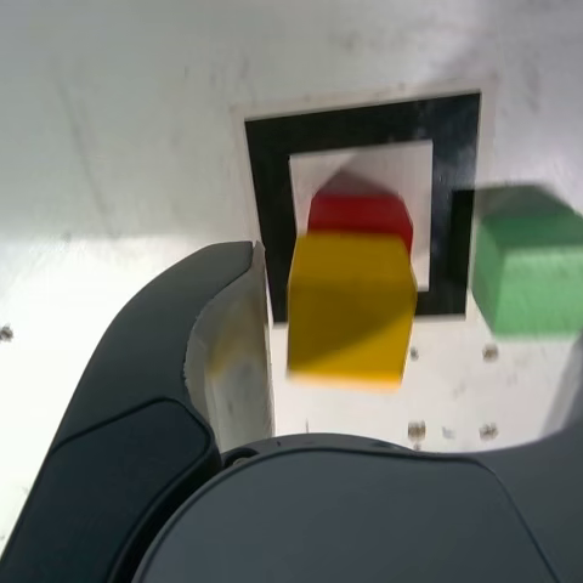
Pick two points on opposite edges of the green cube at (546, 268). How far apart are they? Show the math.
True size: about 5.2 cm
Opposite edges: (546, 214), (546, 334)
Apparent size = 334 - 214 = 120 px
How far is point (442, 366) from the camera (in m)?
0.252
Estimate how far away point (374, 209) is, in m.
0.194
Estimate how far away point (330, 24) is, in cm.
18.4
